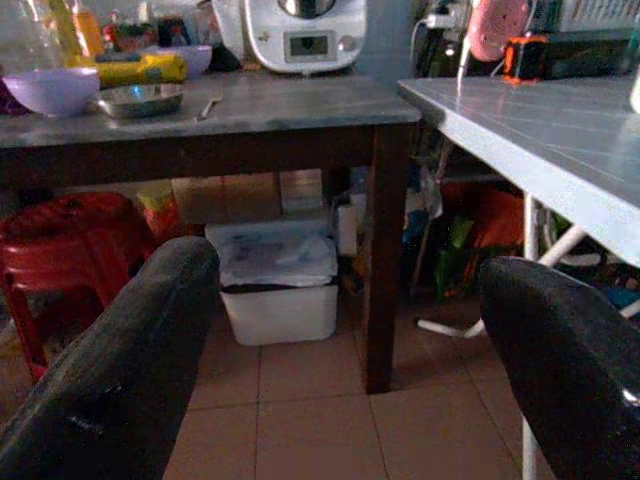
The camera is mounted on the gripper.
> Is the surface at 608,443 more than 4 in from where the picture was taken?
no
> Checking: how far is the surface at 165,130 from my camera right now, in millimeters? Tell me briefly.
The distance from the camera to the surface at 165,130 is 603 mm.
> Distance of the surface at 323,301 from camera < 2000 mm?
yes
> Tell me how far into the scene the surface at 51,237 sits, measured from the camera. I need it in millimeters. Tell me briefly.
The surface at 51,237 sits 856 mm from the camera.
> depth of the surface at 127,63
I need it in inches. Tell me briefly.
In this image, the depth of the surface at 127,63 is roughly 34.2 in.
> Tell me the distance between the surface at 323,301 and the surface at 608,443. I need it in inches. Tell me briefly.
As the crow flies, the surface at 323,301 to the surface at 608,443 is 41.5 in.
